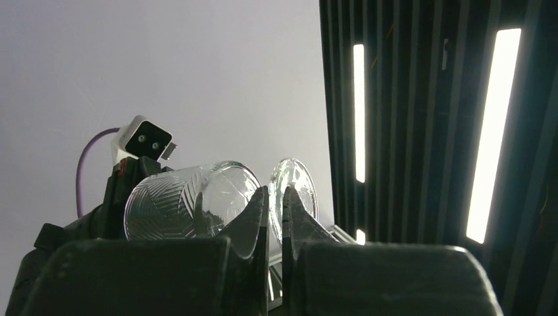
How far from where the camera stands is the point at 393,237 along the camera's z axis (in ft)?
7.825

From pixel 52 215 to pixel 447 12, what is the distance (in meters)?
1.950

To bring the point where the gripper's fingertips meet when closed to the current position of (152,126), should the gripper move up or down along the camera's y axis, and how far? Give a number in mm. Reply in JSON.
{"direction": "up", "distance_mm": 55}

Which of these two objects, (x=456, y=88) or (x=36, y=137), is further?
(x=456, y=88)

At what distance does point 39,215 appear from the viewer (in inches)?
23.45

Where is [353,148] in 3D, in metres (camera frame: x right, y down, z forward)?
(0.664, -0.092, 2.550)

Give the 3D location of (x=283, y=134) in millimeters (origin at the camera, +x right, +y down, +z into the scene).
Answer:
(12, -66, 784)

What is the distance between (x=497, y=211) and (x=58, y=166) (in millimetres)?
1981

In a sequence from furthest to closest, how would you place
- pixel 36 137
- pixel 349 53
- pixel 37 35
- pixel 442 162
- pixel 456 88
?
pixel 349 53 → pixel 442 162 → pixel 456 88 → pixel 36 137 → pixel 37 35

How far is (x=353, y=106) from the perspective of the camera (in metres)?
2.407

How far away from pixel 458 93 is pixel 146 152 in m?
1.756

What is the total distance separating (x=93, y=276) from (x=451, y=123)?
1.960 meters

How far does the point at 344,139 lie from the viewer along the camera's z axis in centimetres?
261.9

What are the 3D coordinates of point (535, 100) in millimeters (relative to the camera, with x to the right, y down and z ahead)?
(1202, -273, 1316)

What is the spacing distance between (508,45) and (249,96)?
134.5cm

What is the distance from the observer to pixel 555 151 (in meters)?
1.282

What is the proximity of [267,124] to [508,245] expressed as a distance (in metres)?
1.670

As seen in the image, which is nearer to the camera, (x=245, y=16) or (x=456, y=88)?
(x=245, y=16)

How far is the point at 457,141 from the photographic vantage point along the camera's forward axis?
169.9 centimetres

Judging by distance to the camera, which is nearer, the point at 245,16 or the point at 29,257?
the point at 29,257

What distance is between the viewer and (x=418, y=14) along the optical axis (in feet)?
5.431

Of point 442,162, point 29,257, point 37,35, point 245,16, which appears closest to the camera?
point 29,257

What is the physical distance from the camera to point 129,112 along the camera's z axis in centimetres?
61.2

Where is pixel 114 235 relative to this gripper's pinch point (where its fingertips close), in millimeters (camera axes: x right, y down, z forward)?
(-145, 51, 104)

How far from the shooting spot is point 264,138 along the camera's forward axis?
76.4cm

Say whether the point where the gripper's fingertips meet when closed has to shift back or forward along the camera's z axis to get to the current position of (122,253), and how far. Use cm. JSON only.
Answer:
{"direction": "back", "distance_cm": 11.5}

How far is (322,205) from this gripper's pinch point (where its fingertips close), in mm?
787
